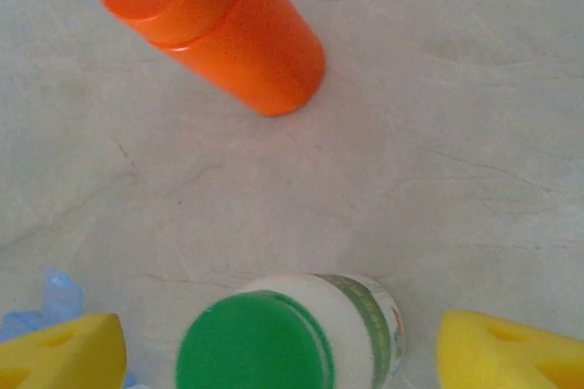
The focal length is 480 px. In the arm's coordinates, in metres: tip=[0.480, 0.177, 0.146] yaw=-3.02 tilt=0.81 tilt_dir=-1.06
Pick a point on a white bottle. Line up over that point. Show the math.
White bottle: pixel (281, 366)
Where the gripper would land: (323, 327)
Error right in the image ≈ -0.008 m
Error up in the image ≈ -0.008 m
Image right, in the arm's axes = (cos(yaw), sin(yaw)) = (cos(-3.02), sin(-3.02)) = (-0.993, -0.121)
Image up, in the arm's axes = (-sin(yaw), cos(yaw)) = (0.121, -0.993)
Move = error right × image right + error up × image up = -0.008 × (-0.993, -0.121) + (-0.008) × (0.121, -0.993) = (0.007, 0.009) m
New position = tip + move = (0.480, 0.177) + (0.007, 0.009) = (0.487, 0.186) m
Length of the move = √(0.007² + 0.009²) = 0.011 m
Lined up before the move (within 0.02 m)? 0.011 < 0.02, so yes
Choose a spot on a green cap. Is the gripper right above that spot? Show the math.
Green cap: pixel (254, 363)
Where the gripper would land: (323, 327)
Error right in the image ≈ -0.015 m
Error up in the image ≈ -0.008 m
Image right, in the arm's axes = (cos(yaw), sin(yaw)) = (cos(-3.02), sin(-3.02)) = (-0.993, -0.121)
Image up, in the arm's axes = (-sin(yaw), cos(yaw)) = (0.121, -0.993)
Move = error right × image right + error up × image up = -0.015 × (-0.993, -0.121) + (-0.008) × (0.121, -0.993) = (0.014, 0.010) m
New position = tip + move = (0.480, 0.177) + (0.014, 0.010) = (0.494, 0.187) m
Length of the move = √(0.014² + 0.010²) = 0.017 m
Lined up (within 0.02 m)? 0.017 < 0.02, so yes
